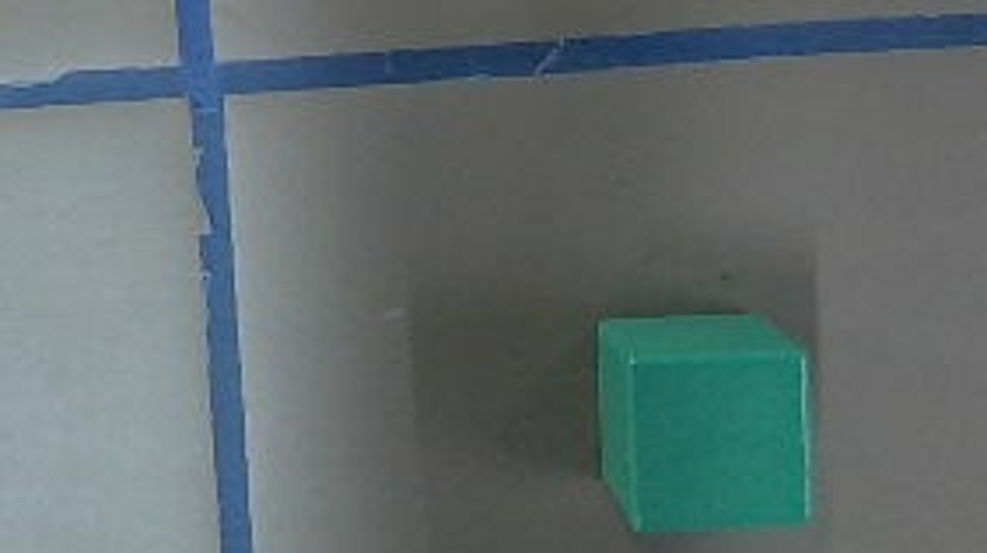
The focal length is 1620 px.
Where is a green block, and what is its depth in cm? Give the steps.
Location: (705, 393)
Endpoints: (705, 316), (705, 530)
Size in pixels = 530 - 316 = 214 px
Real size ≈ 6.1 cm
Depth = focal length * real size / size in pixels = 1620 * 6.1 / 214 = 46.2 cm
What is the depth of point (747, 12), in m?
0.477
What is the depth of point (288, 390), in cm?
49.1
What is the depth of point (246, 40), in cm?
48.0
